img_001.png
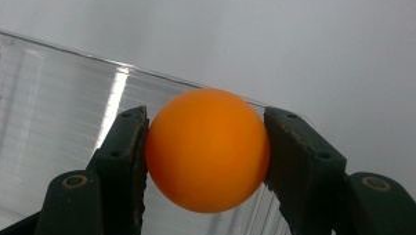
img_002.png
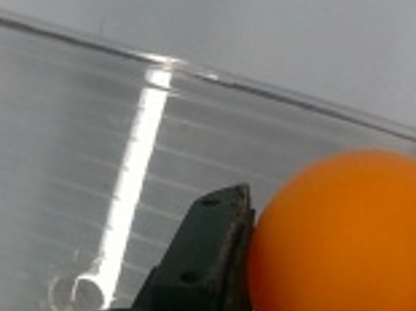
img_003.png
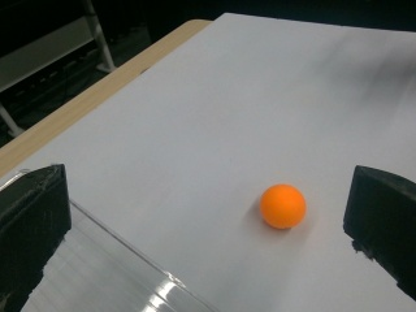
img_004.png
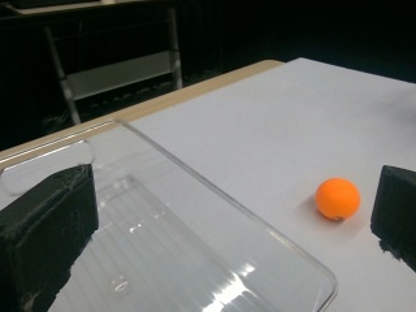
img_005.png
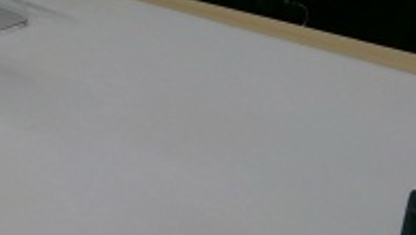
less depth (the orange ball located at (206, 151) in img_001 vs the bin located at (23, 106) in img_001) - The orange ball.
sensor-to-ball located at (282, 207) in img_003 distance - 9.8 inches.
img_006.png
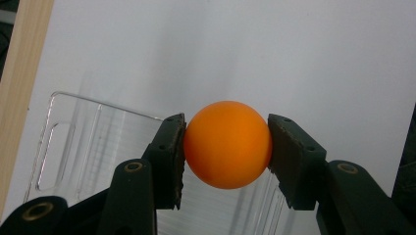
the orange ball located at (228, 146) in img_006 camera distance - 3.0 inches.
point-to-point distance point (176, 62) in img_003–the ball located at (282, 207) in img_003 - 14.3 inches.
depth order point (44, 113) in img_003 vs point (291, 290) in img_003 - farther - Point (44, 113) in img_003.
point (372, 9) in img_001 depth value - 9.1 inches.
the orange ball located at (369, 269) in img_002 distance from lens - 2.8 inches.
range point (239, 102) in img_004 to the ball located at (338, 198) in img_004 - 11.6 inches.
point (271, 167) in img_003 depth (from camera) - 12.9 inches.
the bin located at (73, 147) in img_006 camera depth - 12.4 inches.
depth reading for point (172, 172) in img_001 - 3.0 inches.
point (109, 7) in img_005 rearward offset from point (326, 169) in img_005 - 9.2 inches.
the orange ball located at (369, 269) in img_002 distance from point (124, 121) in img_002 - 5.7 inches.
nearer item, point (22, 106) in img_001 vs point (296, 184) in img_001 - Point (296, 184) in img_001.
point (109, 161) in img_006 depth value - 11.9 inches.
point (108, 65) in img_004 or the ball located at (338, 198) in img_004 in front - The ball located at (338, 198) in img_004.
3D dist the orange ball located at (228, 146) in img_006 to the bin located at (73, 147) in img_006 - 12.6 inches.
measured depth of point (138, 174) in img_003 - 13.2 inches.
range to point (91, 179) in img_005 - 10.3 inches.
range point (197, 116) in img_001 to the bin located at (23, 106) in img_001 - 9.3 inches.
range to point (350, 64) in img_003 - 18.0 inches.
